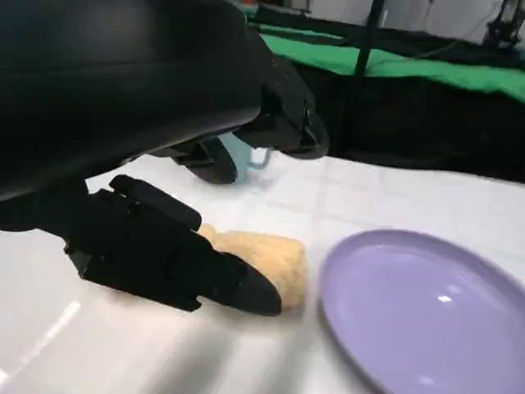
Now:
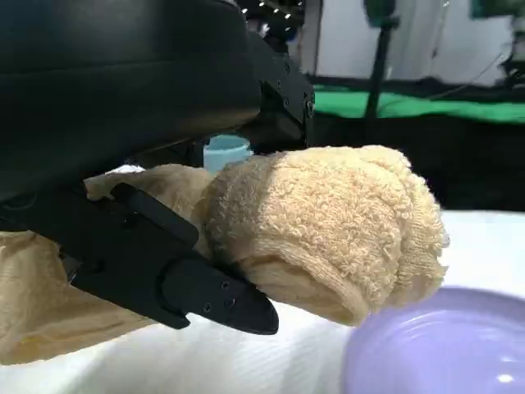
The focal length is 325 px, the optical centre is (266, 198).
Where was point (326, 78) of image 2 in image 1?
[319, 21]
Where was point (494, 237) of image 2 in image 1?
[440, 194]
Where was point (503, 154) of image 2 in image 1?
[468, 119]
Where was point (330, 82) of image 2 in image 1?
[323, 28]
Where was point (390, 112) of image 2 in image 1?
[378, 71]
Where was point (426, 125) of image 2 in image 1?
[408, 86]
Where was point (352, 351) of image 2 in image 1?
[326, 268]
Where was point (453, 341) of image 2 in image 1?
[391, 265]
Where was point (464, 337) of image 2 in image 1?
[399, 263]
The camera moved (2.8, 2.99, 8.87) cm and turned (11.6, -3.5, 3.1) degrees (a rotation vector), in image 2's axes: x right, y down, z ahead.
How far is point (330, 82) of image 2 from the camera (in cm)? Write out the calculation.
Match in image 1: (323, 28)
Lens distortion: small
Without the rotation = (323, 28) rotated by (-11.6, 3.5, -3.1) degrees = (331, 100)
Parallax in y = 100 - 82 = 18 px
Pixels from centre = 100 - 198 = -98 px
Depth = (focal length × move down - pixels from centre × move ahead) / parallax = (325 × 2.99 - (-98) × 8.87) / 18 = (971.75 - (-869.26)) / 18 = 1841.01 / 18 = 102.3 cm
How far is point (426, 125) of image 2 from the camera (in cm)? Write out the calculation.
Match in image 1: (408, 86)
Lens distortion: small
Without the rotation = (408, 86) rotated by (-11.6, 3.5, -3.1) degrees = (420, 146)
Parallax in y = 146 - 125 = 21 px
Pixels from centre = 146 - 198 = -52 px
Depth = (focal length × move down - pixels from centre × move ahead) / parallax = (325 × 2.99 - (-52) × 8.87) / 21 = (971.75 - (-461.24)) / 21 = 1432.99 / 21 = 68.2 cm
